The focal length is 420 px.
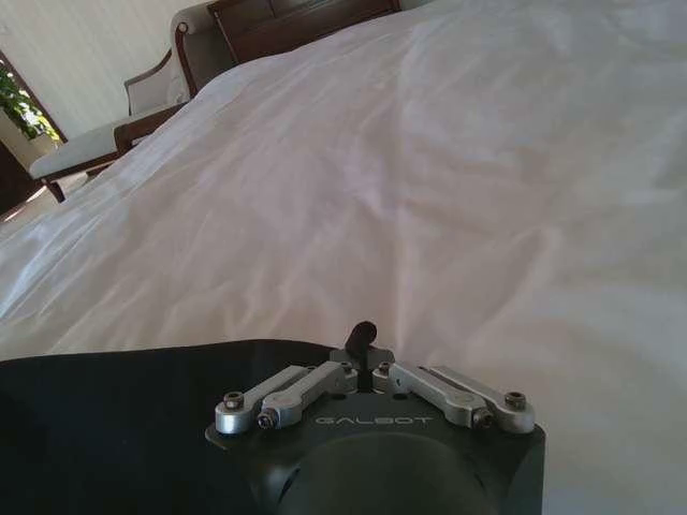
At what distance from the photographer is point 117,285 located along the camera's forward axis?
0.396 meters

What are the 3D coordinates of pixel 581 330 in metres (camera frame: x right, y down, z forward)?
(0.106, 0.031, 0.182)

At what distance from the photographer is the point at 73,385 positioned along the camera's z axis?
25.9 cm

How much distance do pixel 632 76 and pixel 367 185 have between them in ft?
0.828

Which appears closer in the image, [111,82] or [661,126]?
[661,126]

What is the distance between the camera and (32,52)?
347.3 centimetres

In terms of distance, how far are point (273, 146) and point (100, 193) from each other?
35.1 centimetres

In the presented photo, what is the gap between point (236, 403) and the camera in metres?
0.131

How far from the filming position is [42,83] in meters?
3.628

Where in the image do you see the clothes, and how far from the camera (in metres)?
(128, 408), 0.240 metres

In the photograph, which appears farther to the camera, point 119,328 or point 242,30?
point 242,30

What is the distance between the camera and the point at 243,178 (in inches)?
19.81

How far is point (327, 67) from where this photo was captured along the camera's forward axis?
843 mm

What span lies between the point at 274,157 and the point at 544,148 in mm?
311

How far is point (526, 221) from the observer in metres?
0.269

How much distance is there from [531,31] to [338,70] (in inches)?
13.94

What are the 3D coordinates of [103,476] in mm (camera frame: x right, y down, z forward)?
(-121, 112, 215)

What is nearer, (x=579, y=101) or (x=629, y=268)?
(x=629, y=268)
